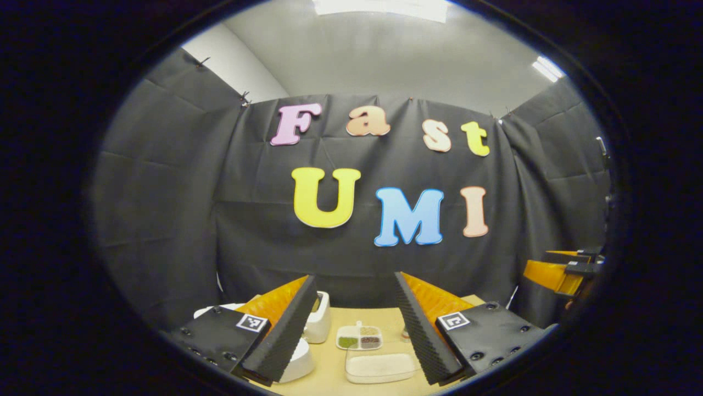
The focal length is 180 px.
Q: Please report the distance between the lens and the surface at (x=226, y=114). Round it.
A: 73 centimeters
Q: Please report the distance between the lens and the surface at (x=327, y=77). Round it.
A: 175 centimeters
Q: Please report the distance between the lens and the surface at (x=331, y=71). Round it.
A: 165 centimeters
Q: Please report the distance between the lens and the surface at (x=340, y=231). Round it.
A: 80 centimeters
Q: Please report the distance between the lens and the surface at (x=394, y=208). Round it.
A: 79 centimeters
